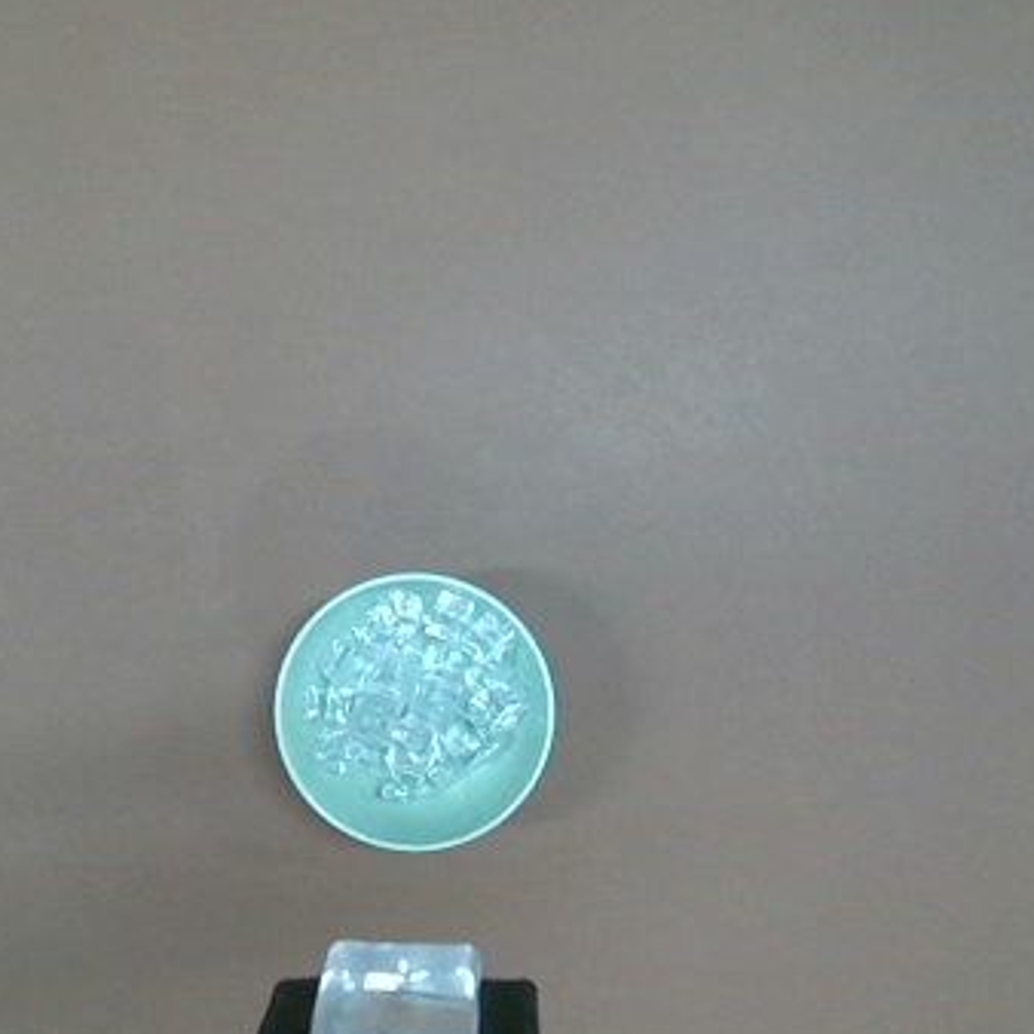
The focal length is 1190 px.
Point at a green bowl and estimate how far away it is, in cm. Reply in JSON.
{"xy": [423, 824], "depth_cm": 59.2}
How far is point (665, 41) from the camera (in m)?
0.593
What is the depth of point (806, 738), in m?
0.619
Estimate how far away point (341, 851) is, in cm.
62.5
